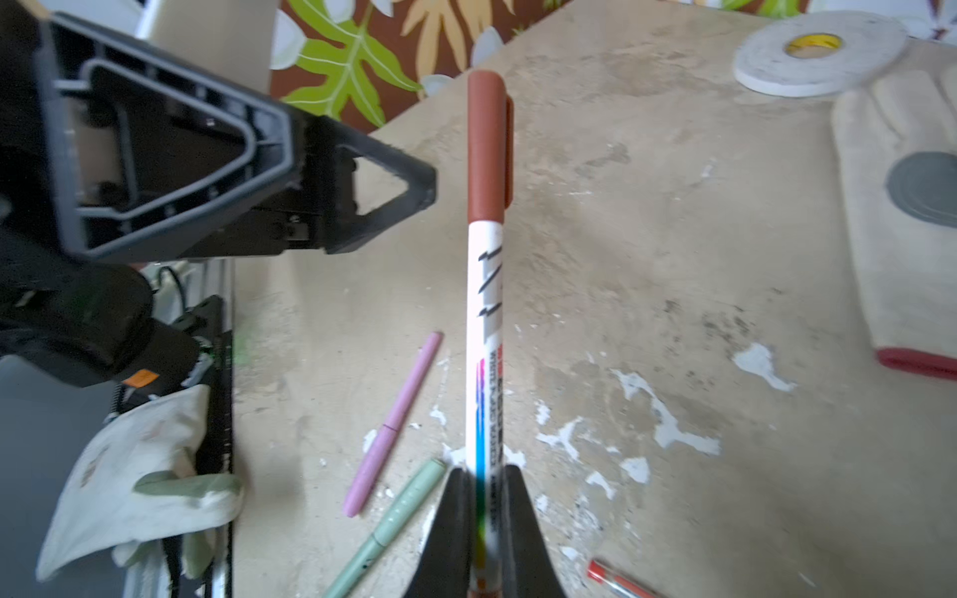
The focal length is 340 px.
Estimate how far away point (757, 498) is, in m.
0.175
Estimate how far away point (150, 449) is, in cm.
26.1
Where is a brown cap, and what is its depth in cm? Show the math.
Location: (490, 102)
Endpoints: (490, 71), (490, 220)
Apparent span = 220 - 71 = 149 px
True span ≈ 4.1 cm
Depth = focal length · true span / apparent span = 340 · 4.1 / 149 = 9.4 cm
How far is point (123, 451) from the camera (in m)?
0.273
